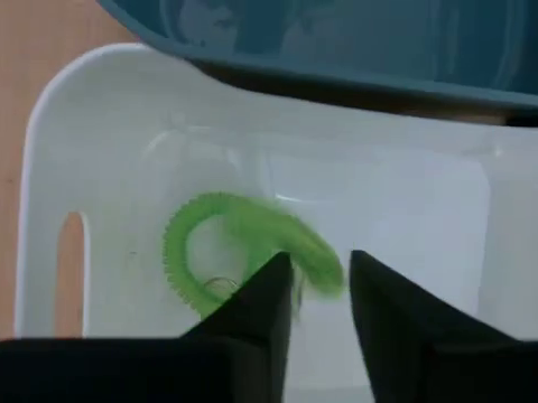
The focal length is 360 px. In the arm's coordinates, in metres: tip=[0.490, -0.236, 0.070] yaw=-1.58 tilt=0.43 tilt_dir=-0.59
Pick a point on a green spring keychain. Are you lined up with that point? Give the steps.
Green spring keychain: at (253, 253)
Going straight down, the gripper lands at: (277, 244)
Error right in the image ≈ -0.011 m
Error up in the image ≈ -0.003 m
Image right, in the arm's axes = (cos(yaw), sin(yaw)) = (cos(-1.58), sin(-1.58)) = (-0.009, -1.000)
Image up, in the arm's axes = (-sin(yaw), cos(yaw)) = (1.000, -0.009)
Move = error right × image right + error up × image up = -0.011 × (-0.009, -1.000) + (-0.003) × (1.000, -0.009) = (-0.003, 0.011) m
Target = tip + move = (0.490, -0.236) + (-0.003, 0.011) = (0.487, -0.225) m
Length of the move = √((-0.003)² + 0.011²) = 0.011 m
Lined up (within 0.02 m)? 0.011 < 0.02, so yes
